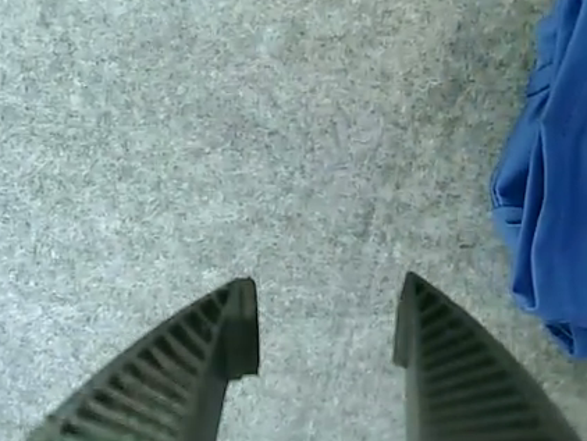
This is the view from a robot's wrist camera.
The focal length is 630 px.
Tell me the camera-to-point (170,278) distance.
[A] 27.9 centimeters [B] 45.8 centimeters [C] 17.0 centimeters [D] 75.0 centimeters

A

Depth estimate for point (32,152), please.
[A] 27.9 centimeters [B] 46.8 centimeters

A

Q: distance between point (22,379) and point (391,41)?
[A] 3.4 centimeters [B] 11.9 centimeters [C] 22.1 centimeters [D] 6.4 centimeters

C

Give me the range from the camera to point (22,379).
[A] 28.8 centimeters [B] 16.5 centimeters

A

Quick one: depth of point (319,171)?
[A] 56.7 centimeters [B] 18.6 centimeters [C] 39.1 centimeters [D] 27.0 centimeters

D

